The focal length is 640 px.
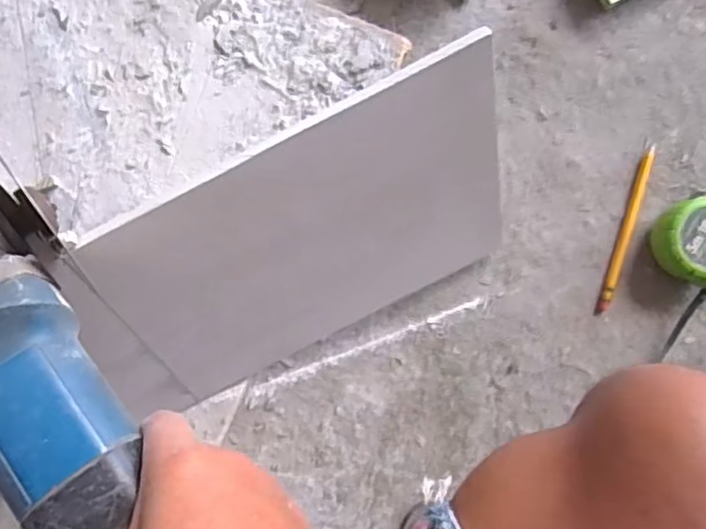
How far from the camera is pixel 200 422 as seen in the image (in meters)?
0.531

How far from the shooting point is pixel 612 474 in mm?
258

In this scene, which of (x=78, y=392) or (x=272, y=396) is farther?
(x=272, y=396)

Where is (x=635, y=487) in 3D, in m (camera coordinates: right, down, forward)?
(0.101, 0.081, 0.250)

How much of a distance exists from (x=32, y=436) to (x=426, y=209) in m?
0.312

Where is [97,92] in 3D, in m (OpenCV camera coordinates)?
(-0.233, -0.156, 0.558)

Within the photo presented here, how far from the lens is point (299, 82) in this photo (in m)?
0.559

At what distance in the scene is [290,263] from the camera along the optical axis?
470 mm

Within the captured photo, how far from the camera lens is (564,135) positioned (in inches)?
22.92

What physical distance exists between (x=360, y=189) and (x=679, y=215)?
0.864 feet

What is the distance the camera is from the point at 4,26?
560mm

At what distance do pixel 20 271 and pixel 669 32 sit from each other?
55.5 centimetres

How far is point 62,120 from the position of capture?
1.820 ft

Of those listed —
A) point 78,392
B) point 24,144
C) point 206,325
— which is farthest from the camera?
point 24,144

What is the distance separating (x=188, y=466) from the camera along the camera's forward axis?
24.6 centimetres

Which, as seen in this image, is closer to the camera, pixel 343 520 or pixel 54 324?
pixel 54 324

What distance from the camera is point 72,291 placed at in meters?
0.377

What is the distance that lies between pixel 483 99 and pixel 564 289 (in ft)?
0.688

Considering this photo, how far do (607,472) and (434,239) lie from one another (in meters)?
0.271

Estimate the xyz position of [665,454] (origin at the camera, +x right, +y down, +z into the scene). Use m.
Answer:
(0.110, 0.068, 0.248)

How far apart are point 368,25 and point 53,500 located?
46.0 centimetres

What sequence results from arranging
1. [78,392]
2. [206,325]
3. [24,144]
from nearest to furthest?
[78,392], [206,325], [24,144]

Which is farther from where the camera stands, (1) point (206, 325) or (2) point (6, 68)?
(2) point (6, 68)
